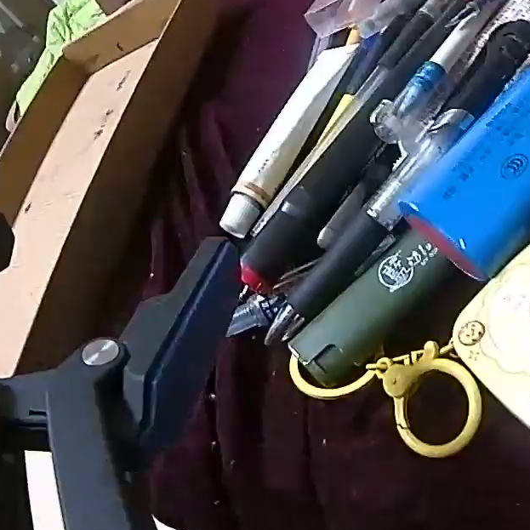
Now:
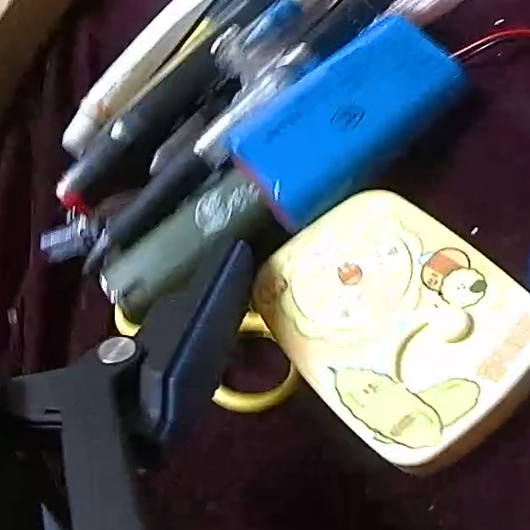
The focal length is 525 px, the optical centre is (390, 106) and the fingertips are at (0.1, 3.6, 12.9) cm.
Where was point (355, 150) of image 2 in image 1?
[525, 196]
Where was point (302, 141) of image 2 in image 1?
[477, 195]
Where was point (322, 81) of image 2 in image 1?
[483, 136]
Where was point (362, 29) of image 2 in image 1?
[508, 83]
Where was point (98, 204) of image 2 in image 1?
[277, 279]
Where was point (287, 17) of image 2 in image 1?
[433, 81]
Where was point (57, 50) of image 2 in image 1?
[185, 137]
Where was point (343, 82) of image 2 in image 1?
[503, 135]
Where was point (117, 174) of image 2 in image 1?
[297, 248]
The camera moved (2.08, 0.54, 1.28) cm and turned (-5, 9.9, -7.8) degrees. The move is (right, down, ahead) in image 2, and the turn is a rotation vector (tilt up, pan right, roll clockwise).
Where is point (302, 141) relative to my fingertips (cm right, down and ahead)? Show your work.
Same point in image 1: (477, 195)
Lens distortion: small
Corrected for the turn = (477, 195) rotated by (5, -9.9, 7.8) degrees = (376, 152)
Parallax in x = 376 - 302 = 74 px
Pixels from centre = 376 - 390 = -14 px
Depth = (focal length * move right - pixels from centre * move ahead) / parallax = (525 * 2.08 - (-14) * 1.28) / 74 = (1092 - (-17.92)) / 74 = 1109.92 / 74 = 15.0 cm
Right of the camera = (x - centre x) * depth / focal length = (302 - 390) * 15.0 / 525 = -2.5 cm
Down from the camera = (y - centre y) * depth / focal length = (141 - 106) * 15.0 / 525 = 1.0 cm
From the fingertips = (right, down, depth) - fingertips = (-2.5, 1.0, 15.0) - (0.1, 3.6, 12.9) = (-2.6, -2.6, 2.1) cm
Would closing now pinch that exact spot? no
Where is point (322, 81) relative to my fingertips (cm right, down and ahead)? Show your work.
Same point in image 1: (483, 136)
Lens distortion: small
Corrected for the turn = (483, 136) rotated by (5, -9.9, 7.8) degrees = (390, 96)
Parallax in x = 390 - 322 = 68 px
Pixels from centre = 390 - 390 = 0 px
Depth = (focal length * move right - pixels from centre * move ahead) / parallax = (525 * 2.08 - 0 * 1.28) / 68 = (1092 - 0) / 68 = 1092 / 68 = 16.1 cm
Right of the camera = (x - centre x) * depth / focal length = (322 - 390) * 16.1 / 525 = -2.1 cm
Down from the camera = (y - centre y) * depth / focal length = (81 - 106) * 16.1 / 525 = -0.8 cm
From the fingertips = (right, down, depth) - fingertips = (-2.1, -0.8, 16.1) - (0.1, 3.6, 12.9) = (-2.2, -4.4, 3.2) cm
Would closing now pinch that exact spot? no
